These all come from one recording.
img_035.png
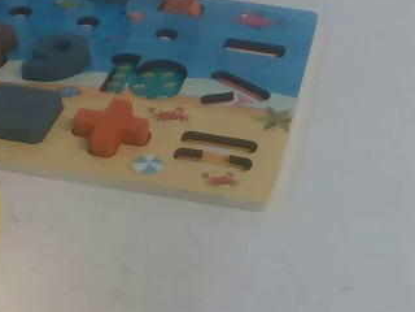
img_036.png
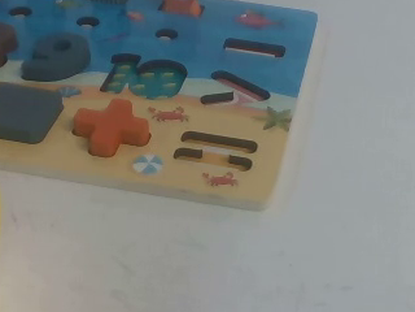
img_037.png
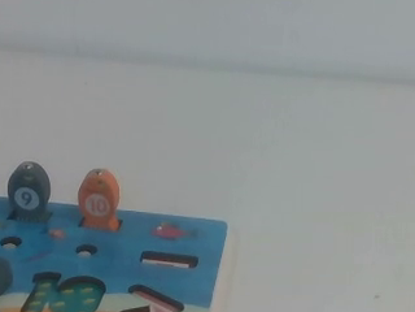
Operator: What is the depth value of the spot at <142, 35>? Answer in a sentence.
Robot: I'd say 74.9 centimetres.
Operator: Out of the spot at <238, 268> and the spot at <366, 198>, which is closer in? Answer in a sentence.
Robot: The spot at <238, 268> is closer to the camera.
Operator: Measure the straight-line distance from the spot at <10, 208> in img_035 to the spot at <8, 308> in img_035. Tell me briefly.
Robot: Estimated: 5.6 centimetres.
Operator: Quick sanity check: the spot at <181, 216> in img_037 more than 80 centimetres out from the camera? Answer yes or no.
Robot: No.
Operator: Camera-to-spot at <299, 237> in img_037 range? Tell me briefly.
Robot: Approximately 48.8 centimetres.
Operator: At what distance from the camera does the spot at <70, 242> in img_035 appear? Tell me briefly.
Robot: Roughly 31.4 centimetres from the viewpoint.
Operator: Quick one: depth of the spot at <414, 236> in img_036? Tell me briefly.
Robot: Somewhere near 32.0 centimetres.
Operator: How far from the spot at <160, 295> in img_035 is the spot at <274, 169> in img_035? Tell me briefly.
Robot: Roughly 8.7 centimetres in a straight line.
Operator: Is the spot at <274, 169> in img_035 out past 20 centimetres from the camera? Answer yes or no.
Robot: Yes.
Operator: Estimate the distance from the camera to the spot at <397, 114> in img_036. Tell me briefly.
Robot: Maybe 39.0 centimetres.
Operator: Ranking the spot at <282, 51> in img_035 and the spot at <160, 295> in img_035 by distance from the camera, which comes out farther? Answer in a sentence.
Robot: I'd go with the spot at <282, 51> in img_035.
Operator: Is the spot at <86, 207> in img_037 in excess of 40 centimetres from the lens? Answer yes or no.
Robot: Yes.
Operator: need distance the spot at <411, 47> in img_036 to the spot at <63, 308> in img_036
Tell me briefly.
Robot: roughly 25.8 centimetres
